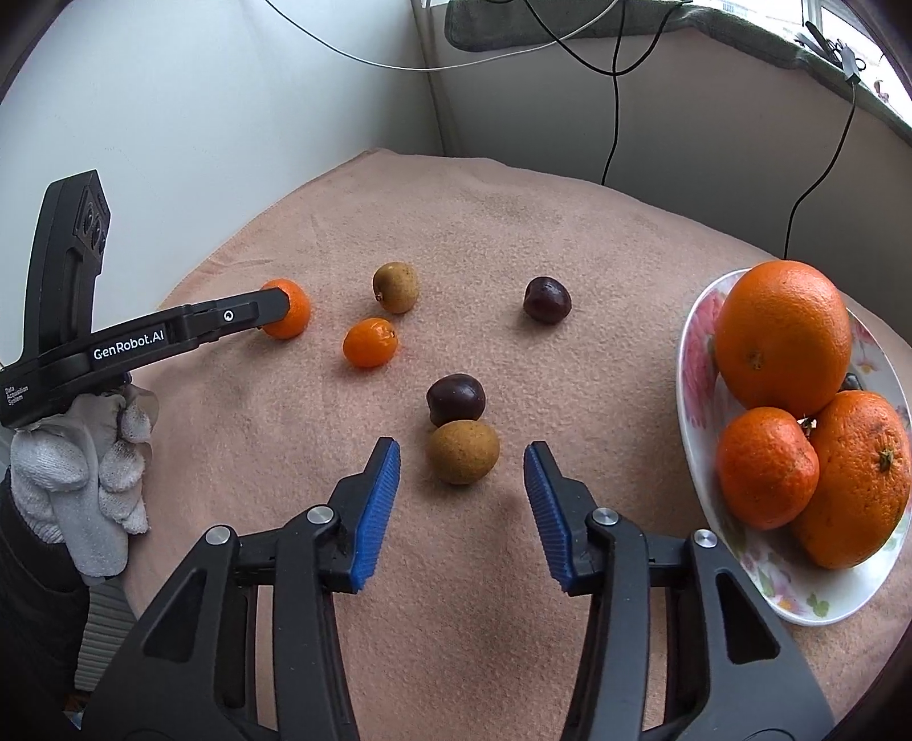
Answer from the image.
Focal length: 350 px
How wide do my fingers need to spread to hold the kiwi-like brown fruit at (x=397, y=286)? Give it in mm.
25 millimetres
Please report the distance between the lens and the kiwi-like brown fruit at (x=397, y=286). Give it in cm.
18.5 centimetres
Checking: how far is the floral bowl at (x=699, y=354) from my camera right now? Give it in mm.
121 millimetres
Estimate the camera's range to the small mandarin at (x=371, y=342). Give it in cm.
16.9 centimetres
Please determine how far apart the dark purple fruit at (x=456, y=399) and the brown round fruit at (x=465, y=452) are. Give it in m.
0.024 metres
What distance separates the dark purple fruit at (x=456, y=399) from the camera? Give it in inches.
5.5 inches
